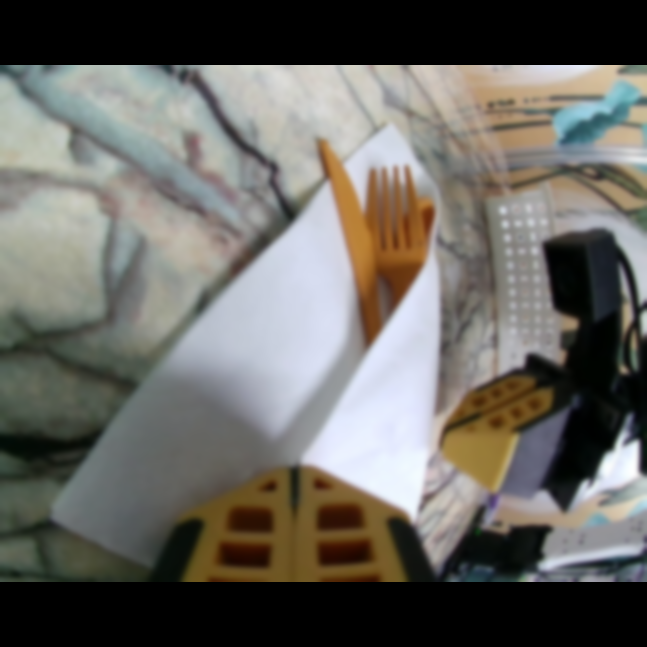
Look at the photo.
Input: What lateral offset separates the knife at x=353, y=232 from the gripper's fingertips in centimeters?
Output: 2.8 centimetres to the right.
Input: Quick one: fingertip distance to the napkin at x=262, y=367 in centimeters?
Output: About 3.2 centimetres from the napkin at x=262, y=367.
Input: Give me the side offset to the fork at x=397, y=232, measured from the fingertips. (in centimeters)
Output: Roughly 4.6 centimetres to the right.
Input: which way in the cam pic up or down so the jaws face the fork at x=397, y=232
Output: It's up.
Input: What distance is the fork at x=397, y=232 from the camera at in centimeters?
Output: Roughly 11.9 centimetres.
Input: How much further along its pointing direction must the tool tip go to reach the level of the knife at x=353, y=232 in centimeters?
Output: About 5.0 centimetres.
